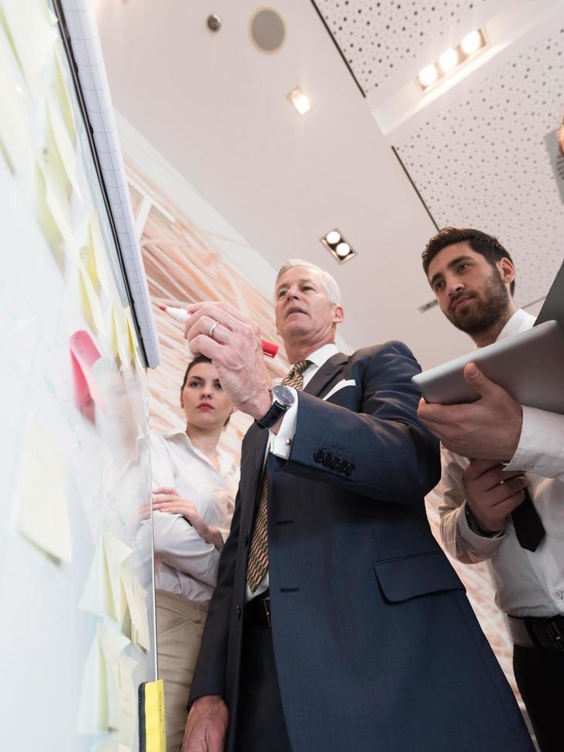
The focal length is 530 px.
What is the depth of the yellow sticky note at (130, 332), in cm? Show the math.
Edges: (129, 307), (130, 362)
True size ~ 9.0 cm
Apparent size = sqrt((130 - 129)**2 + (362 - 307)**2) = 55 px
Depth = focal length * true size / apparent size = 530 * 9.0 / 55 = 86.7 cm
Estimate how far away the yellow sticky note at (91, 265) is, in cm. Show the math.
Edges: (86, 246), (94, 286)
True size ~ 4.3 cm
Apparent size = sqrt((94 - 86)**2 + (286 - 246)**2) = 41 px
Depth = focal length * true size / apparent size = 530 * 4.3 / 41 = 55.6 cm
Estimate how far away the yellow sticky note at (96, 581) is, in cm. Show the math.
Edges: (102, 534), (97, 616)
True size ~ 6.9 cm
Apparent size = sqrt((102 - 97)**2 + (616 - 534)**2) = 82 px
Depth = focal length * true size / apparent size = 530 * 6.9 / 82 = 44.6 cm
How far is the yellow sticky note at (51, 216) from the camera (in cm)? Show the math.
Edges: (36, 165), (63, 272)
True size ~ 9.1 cm
Apparent size = sqrt((63 - 36)**2 + (272 - 165)**2) = 110 px
Depth = focal length * true size / apparent size = 530 * 9.1 / 110 = 43.8 cm
